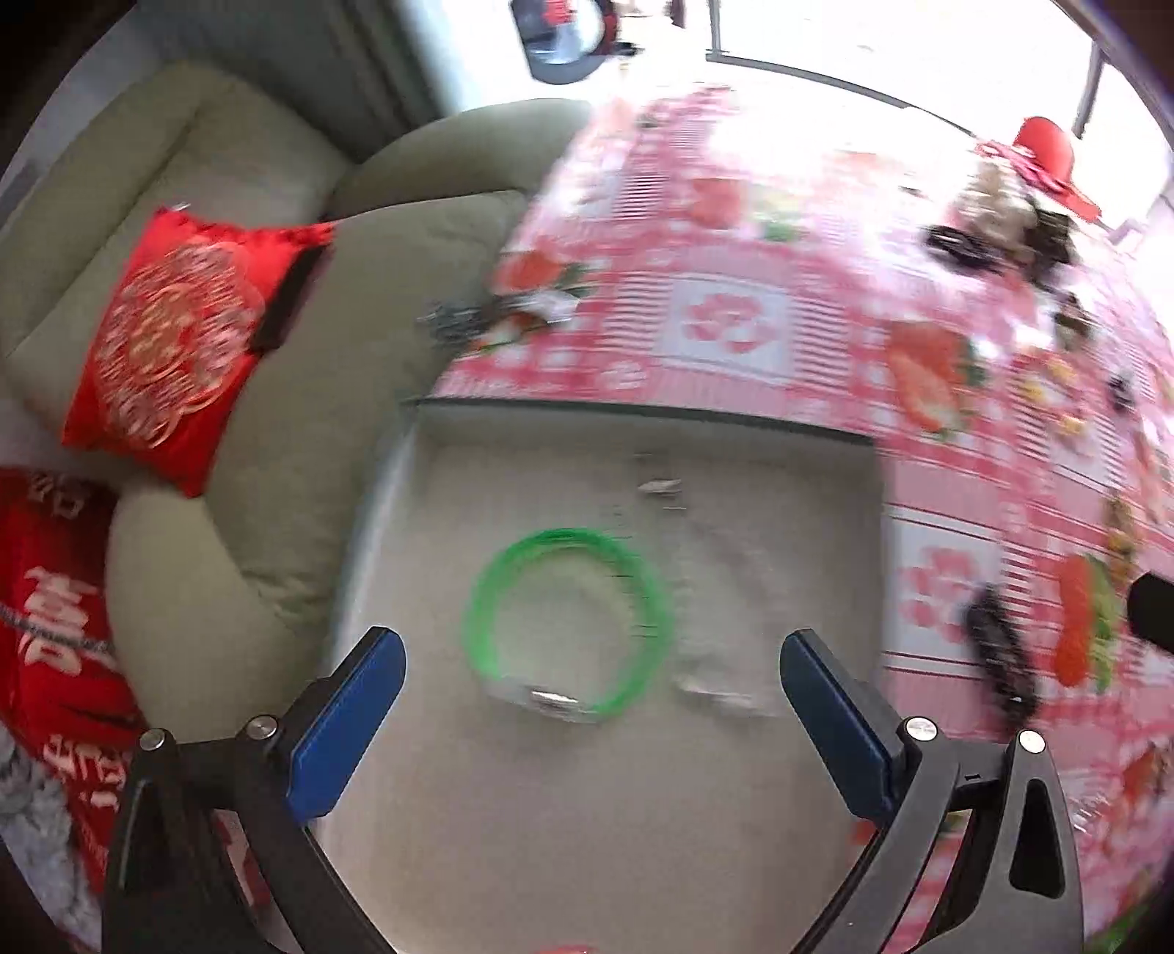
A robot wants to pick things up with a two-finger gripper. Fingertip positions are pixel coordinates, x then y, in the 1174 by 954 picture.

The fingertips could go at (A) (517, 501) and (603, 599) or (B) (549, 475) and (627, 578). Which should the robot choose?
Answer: A

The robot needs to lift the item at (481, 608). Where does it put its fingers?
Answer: [[497, 538], [533, 589]]

